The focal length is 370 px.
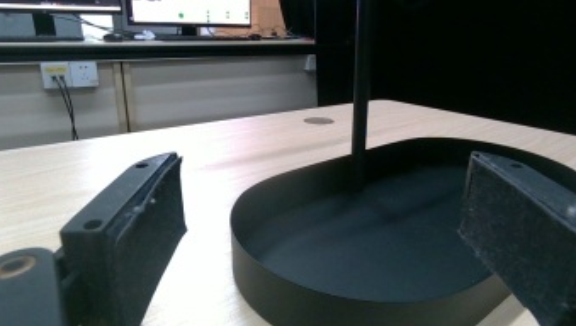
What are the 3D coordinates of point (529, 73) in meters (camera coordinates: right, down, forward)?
(0.600, -0.222, 0.907)

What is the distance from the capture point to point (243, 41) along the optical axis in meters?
1.492

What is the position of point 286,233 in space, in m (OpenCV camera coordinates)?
(-0.001, 0.049, 0.259)

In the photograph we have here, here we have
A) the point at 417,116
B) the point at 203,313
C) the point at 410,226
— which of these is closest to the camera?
the point at 203,313

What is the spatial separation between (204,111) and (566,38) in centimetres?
124.5

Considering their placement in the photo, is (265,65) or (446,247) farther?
(265,65)

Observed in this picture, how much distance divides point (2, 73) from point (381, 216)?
4.422 ft

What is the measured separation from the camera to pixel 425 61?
44.85 inches

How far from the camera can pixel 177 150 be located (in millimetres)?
446

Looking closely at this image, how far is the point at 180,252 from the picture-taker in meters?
0.247

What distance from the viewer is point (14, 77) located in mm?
1170

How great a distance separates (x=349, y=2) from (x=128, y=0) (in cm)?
94.7

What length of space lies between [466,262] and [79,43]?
4.496ft

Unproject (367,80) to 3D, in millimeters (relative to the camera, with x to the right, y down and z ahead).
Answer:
(64, -66, 294)

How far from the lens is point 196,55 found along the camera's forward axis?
4.542 feet

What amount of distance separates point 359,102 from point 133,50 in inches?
47.05

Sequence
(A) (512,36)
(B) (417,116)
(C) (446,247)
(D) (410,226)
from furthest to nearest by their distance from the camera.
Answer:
(A) (512,36), (B) (417,116), (D) (410,226), (C) (446,247)

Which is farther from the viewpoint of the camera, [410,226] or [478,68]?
[478,68]

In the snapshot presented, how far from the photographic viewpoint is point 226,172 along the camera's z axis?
0.379 m

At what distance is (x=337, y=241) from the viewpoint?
25.0cm

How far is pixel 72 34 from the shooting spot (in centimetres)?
158.4

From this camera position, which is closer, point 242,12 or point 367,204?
point 367,204

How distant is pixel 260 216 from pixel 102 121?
4.261 feet
